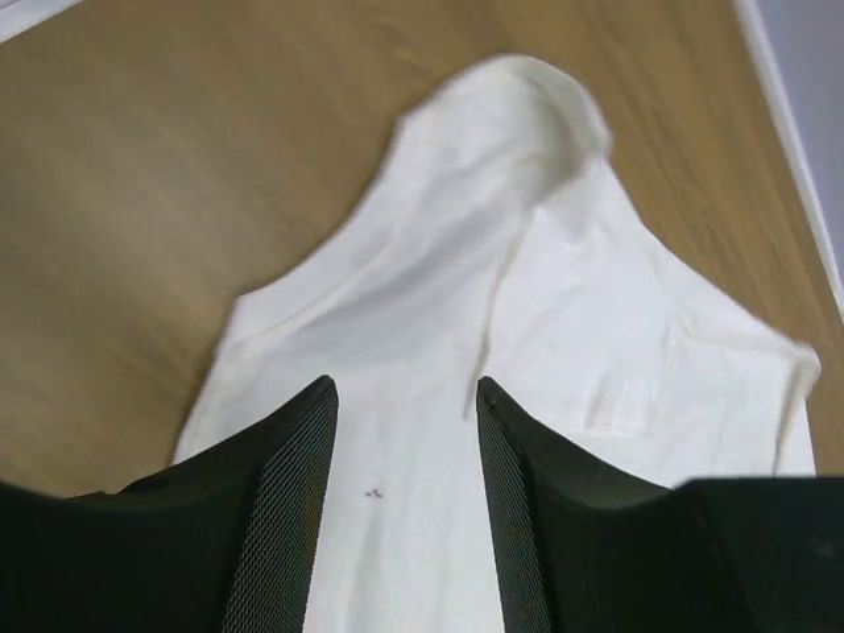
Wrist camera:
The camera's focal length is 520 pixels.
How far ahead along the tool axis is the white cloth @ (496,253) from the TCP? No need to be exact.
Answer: 17 cm
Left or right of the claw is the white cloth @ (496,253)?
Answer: right
